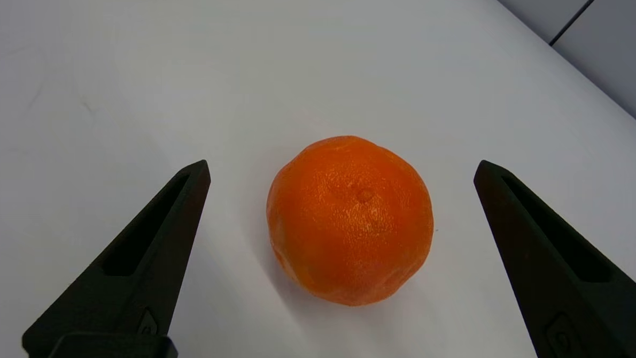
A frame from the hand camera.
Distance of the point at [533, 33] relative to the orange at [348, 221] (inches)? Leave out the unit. 11.9
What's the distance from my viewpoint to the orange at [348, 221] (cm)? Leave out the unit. 13.9
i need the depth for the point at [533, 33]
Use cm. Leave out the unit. 32.3
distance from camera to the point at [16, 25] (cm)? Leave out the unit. 24.8
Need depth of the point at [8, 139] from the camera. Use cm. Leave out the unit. 20.4
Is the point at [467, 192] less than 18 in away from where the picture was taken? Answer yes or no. yes
